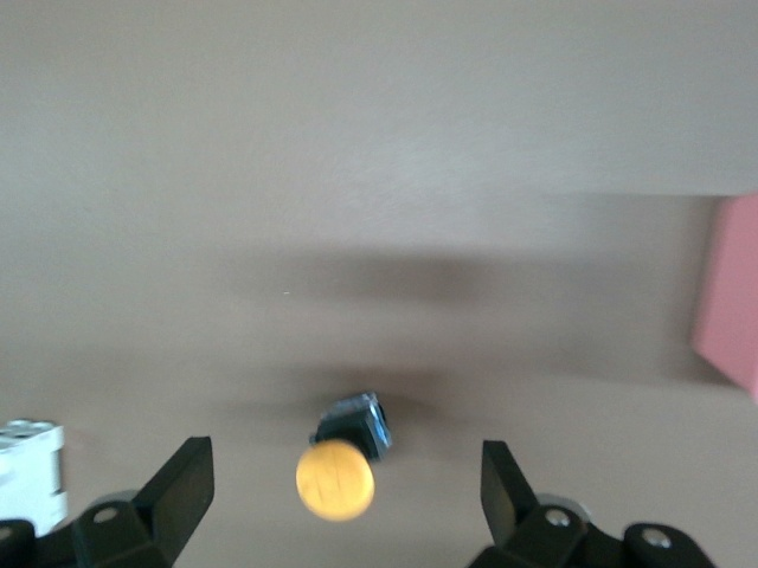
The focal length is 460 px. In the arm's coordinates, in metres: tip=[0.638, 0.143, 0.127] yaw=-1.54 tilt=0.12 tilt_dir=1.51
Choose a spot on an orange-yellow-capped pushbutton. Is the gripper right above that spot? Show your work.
Orange-yellow-capped pushbutton: at (335, 478)
Spot straight below the gripper: (387, 356)
Gap right in the image ≈ -0.018 m
Gap up in the image ≈ -0.040 m
Image right, in the arm's axes = (cos(yaw), sin(yaw)) = (cos(-1.54), sin(-1.54)) = (0.031, -1.000)
Image up, in the arm's axes = (-sin(yaw), cos(yaw)) = (1.000, 0.031)
Move = gap right · image right + gap up · image up = -0.018 · (0.031, -1.000) + (-0.040) · (1.000, 0.031) = (-0.041, 0.017) m
Target = tip + move = (0.638, 0.143) + (-0.041, 0.017) = (0.597, 0.160) m
Length of the move = √((-0.041)² + 0.017²) = 0.044 m
Lined up (within 0.02 m)? 0.044 ≥ 0.02, so no
